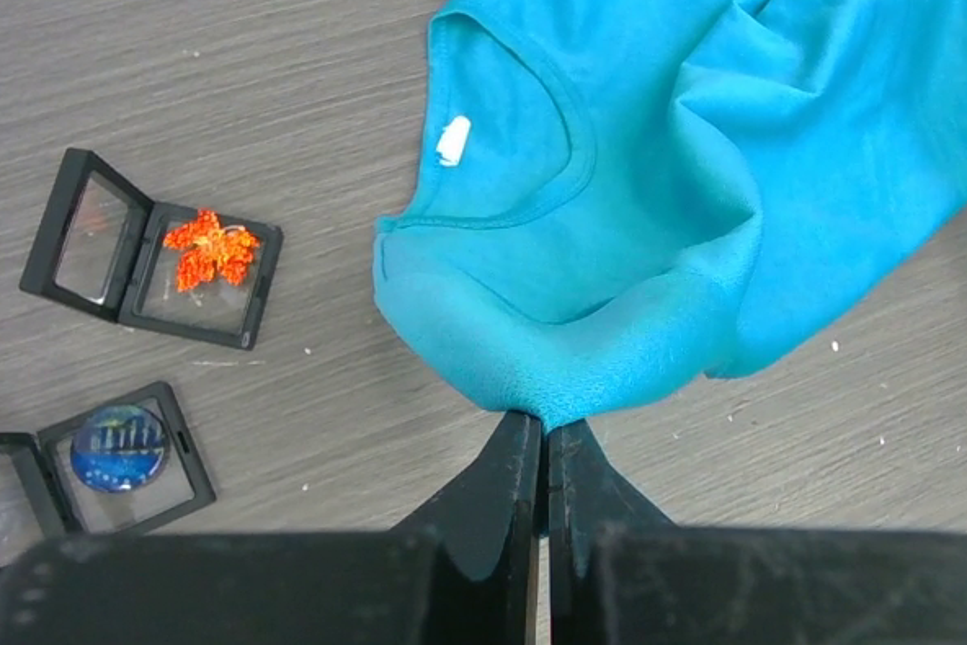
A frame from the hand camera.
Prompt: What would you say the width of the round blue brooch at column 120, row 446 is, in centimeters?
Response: 4.5

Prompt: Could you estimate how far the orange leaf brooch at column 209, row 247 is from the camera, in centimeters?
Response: 37.0

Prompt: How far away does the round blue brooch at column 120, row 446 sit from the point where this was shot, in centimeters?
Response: 34.8

